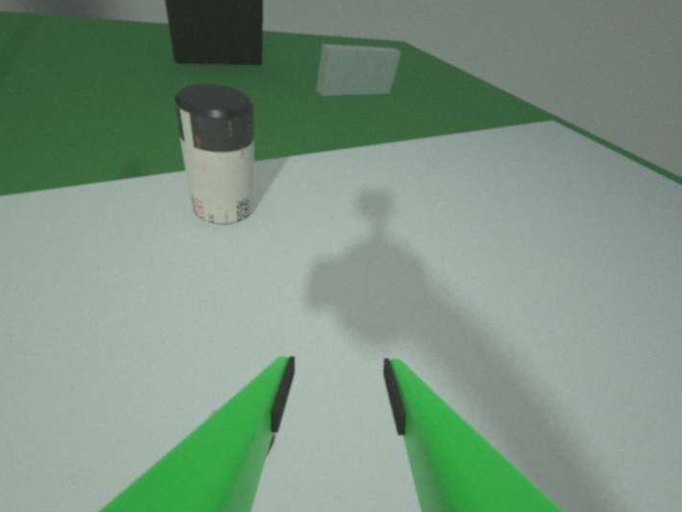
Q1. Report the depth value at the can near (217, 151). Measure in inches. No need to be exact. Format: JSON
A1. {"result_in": 11}

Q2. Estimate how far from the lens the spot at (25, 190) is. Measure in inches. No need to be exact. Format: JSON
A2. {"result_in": 55}

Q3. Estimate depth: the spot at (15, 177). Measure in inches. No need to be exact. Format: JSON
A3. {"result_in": 57}

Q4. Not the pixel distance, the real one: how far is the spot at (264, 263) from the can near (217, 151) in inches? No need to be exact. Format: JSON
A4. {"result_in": 4}

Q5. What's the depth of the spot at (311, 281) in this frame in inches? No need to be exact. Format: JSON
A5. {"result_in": 12}

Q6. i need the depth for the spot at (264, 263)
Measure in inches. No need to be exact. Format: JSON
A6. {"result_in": 13}

